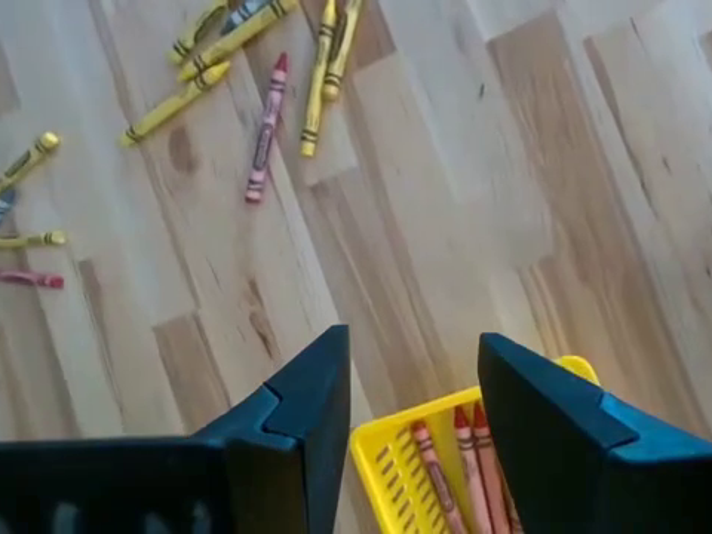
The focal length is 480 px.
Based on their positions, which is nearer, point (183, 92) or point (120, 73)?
point (183, 92)

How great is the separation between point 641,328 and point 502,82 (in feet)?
0.476

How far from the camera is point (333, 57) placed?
0.913 feet

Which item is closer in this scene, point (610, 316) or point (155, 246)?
point (610, 316)

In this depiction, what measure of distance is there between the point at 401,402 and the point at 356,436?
0.197ft

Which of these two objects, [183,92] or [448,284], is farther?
[183,92]

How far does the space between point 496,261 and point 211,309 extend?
7.15 inches

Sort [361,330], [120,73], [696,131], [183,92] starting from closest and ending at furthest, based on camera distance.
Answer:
[696,131] < [361,330] < [183,92] < [120,73]

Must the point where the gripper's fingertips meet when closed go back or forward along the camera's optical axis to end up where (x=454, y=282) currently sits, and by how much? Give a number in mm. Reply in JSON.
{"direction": "forward", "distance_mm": 155}

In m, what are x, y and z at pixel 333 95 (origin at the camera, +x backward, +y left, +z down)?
(-0.279, 0.013, -0.099)

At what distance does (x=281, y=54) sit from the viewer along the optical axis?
0.291 m

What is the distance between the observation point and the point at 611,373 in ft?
0.780

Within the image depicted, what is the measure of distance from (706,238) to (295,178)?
0.220 m

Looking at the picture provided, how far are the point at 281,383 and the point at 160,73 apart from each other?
0.309 m

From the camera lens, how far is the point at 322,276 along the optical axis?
0.949 ft

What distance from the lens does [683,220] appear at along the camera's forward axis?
0.736ft

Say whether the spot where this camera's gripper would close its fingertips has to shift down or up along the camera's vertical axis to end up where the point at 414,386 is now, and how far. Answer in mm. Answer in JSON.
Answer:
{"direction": "down", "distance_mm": 49}

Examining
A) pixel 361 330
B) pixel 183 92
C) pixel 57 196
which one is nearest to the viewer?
pixel 361 330

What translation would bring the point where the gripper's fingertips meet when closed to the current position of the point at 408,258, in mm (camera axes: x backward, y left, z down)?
(-163, -14, -23)

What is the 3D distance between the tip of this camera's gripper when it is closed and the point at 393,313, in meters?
0.167

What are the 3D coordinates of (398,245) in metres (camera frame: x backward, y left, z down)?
(-0.273, -0.024, -0.012)

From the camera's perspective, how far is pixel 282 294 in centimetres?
29.9

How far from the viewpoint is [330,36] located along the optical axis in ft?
0.911

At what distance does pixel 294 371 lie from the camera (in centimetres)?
8.2

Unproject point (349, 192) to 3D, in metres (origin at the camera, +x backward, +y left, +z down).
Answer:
(-0.282, 0.003, -0.044)

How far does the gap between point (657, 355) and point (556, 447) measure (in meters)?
0.201

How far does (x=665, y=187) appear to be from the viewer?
227 mm
